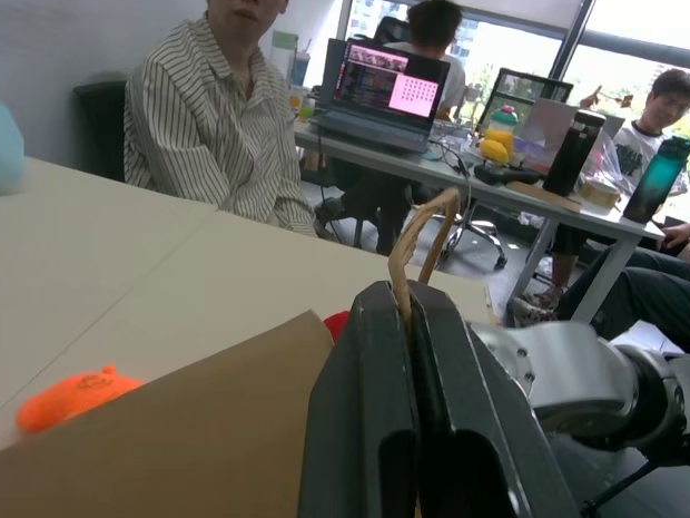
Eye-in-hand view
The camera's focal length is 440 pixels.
**Question:** I'd like to know the distance between the orange plush toy at pixel [75, 397] and pixel [390, 315]. Roughly is fine.
**Answer:** 31cm

**Question:** I'd like to know the distance between pixel [481, 314] and pixel [138, 69]. Roughly is fine.
**Answer:** 75cm

**Question:** I'd like to know the distance between pixel [266, 162] and pixel [561, 325]. Roughly is fine.
**Answer:** 86cm

**Question:** I'd like to know the distance between pixel [543, 350] and pixel [608, 221]. Roughly is fine.
**Answer:** 107cm

